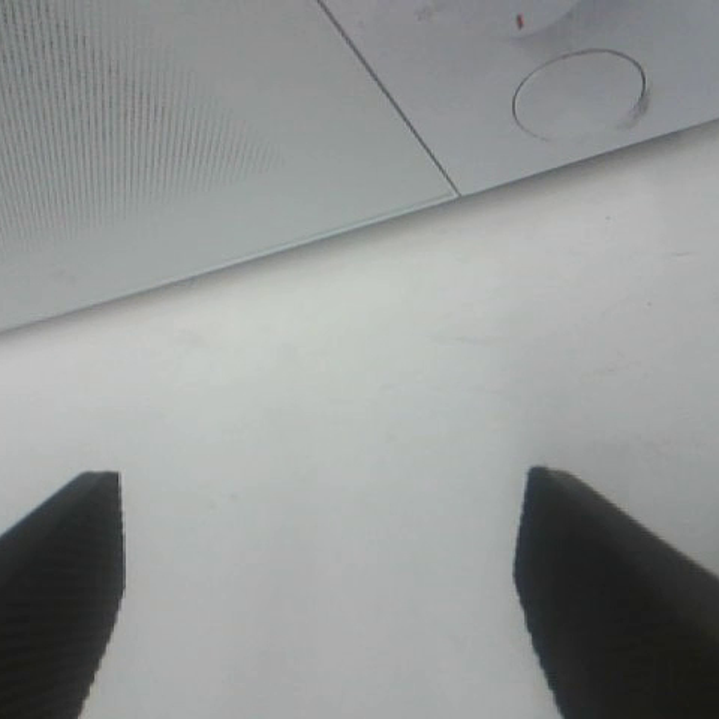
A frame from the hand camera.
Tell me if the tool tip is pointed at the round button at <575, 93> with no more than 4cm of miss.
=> nope
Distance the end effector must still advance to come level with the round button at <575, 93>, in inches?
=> 4.1in
